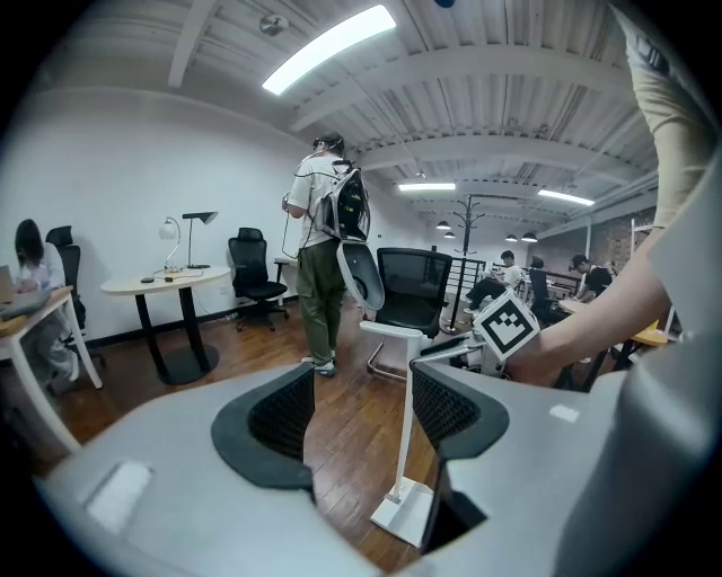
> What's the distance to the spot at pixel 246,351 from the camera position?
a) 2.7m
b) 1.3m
b) 1.3m
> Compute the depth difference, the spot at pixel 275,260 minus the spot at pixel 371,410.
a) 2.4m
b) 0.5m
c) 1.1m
c) 1.1m
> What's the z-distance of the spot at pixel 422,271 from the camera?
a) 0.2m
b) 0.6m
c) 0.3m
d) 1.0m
d) 1.0m
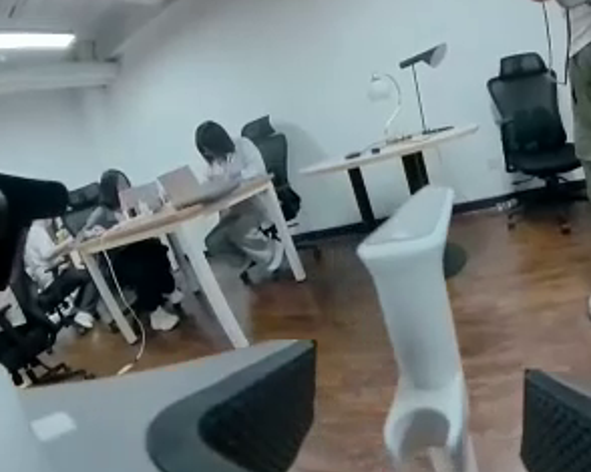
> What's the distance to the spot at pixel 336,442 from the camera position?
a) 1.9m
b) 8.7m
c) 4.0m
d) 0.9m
d) 0.9m
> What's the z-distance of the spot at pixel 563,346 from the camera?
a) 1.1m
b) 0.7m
b) 0.7m
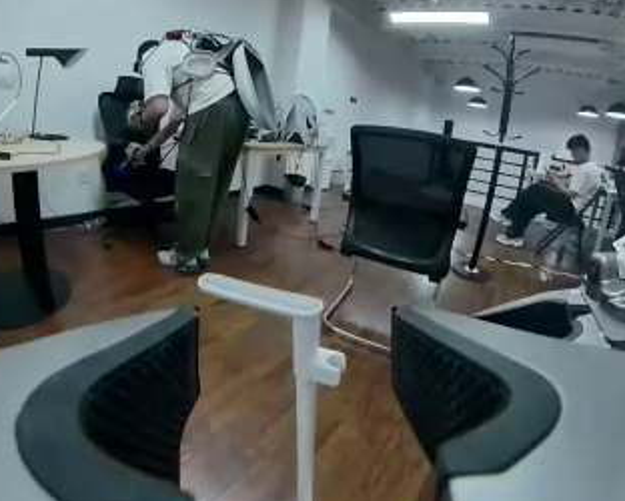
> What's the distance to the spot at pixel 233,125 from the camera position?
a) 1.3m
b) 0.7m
a) 1.3m
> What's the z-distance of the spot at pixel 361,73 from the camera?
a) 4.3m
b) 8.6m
a) 4.3m
